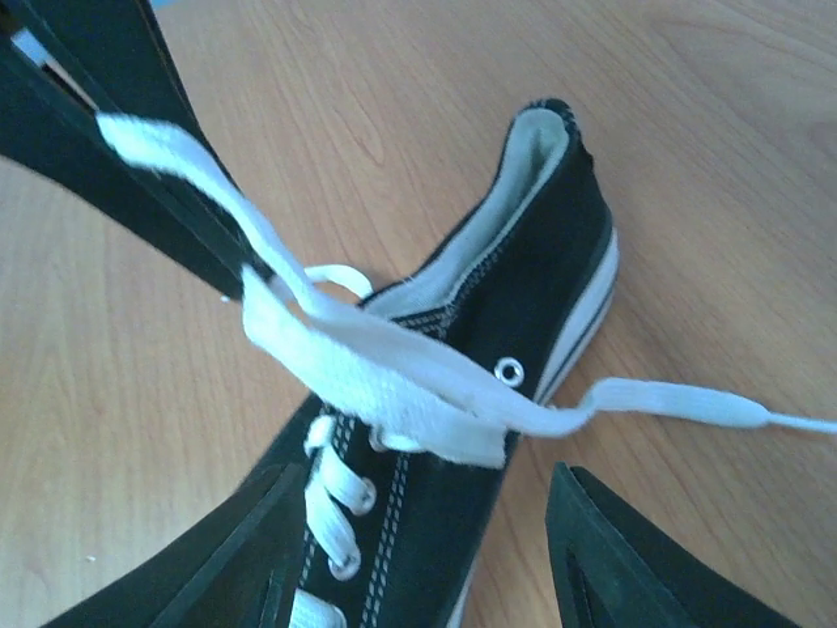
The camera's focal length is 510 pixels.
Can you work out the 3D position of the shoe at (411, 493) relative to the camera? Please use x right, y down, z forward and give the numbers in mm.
-2, 51, 144
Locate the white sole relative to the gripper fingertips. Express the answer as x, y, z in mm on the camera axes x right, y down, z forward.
58, -31, 86
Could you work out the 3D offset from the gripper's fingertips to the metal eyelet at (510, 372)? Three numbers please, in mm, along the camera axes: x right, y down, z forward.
27, -16, 62
